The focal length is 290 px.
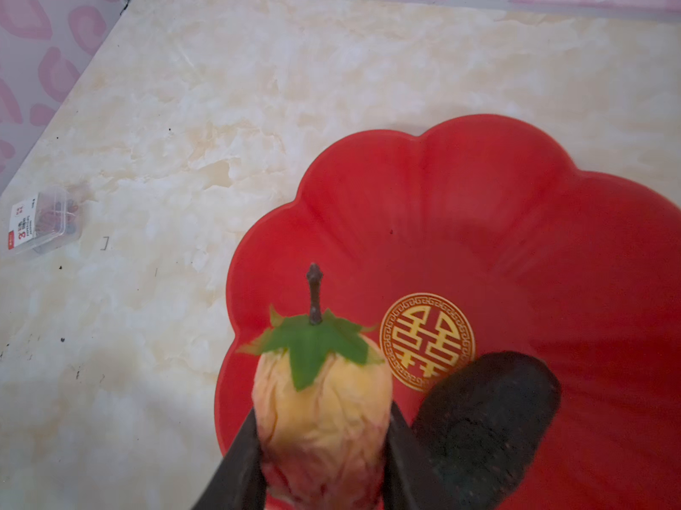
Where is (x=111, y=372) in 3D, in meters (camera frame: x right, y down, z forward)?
(-0.191, 0.092, 0.224)

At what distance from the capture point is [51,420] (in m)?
0.22

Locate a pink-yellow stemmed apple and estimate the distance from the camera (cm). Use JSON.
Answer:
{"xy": [321, 419], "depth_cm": 6.9}

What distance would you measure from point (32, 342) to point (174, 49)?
1.078 feet

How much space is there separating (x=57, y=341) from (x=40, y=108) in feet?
1.15

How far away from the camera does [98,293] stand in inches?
9.75

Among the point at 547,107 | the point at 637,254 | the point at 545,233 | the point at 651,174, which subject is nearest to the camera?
the point at 637,254

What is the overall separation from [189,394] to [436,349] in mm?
183

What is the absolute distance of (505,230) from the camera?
196mm

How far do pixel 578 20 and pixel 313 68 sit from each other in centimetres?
22.7

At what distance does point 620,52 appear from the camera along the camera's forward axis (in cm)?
23.8

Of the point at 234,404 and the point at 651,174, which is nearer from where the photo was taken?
the point at 234,404

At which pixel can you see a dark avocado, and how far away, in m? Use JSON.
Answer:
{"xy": [485, 424], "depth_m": 0.139}

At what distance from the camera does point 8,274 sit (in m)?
0.27

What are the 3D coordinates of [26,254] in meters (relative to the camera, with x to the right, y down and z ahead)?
(-0.328, 0.000, 0.274)

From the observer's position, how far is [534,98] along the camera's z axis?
23.7 centimetres

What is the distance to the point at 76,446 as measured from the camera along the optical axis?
0.21 m

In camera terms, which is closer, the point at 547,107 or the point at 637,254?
the point at 637,254

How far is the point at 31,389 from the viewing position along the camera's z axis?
0.757 ft

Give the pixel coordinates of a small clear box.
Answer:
(42, 222)
